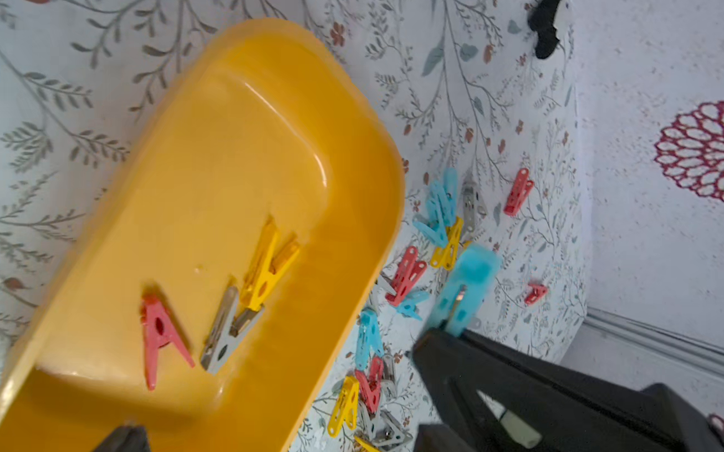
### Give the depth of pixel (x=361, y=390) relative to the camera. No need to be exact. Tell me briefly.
The camera sees pixel (x=361, y=390) at a depth of 38 cm.

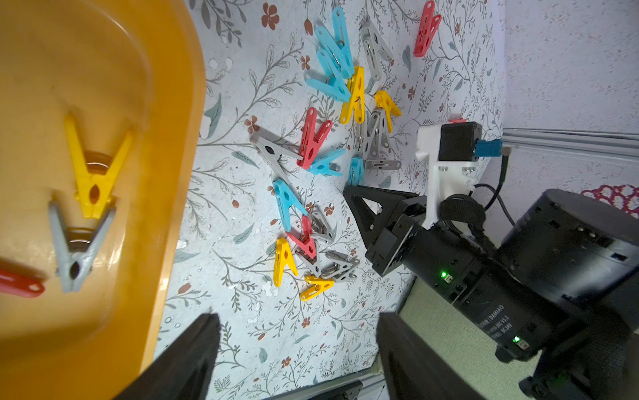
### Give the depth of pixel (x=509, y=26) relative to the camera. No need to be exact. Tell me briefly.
The camera sees pixel (x=509, y=26) at a depth of 44 cm.

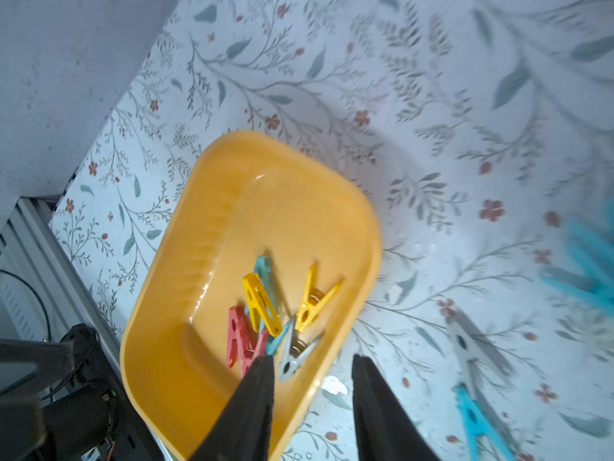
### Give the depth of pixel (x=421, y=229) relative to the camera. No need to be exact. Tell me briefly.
The camera sees pixel (x=421, y=229) at a depth of 22 cm.

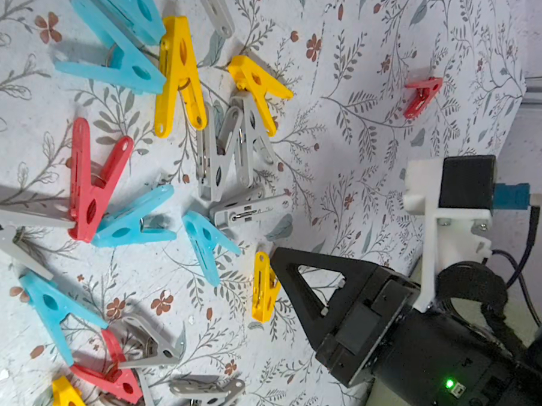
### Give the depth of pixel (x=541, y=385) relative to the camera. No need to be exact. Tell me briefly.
The camera sees pixel (x=541, y=385) at a depth of 23 cm.

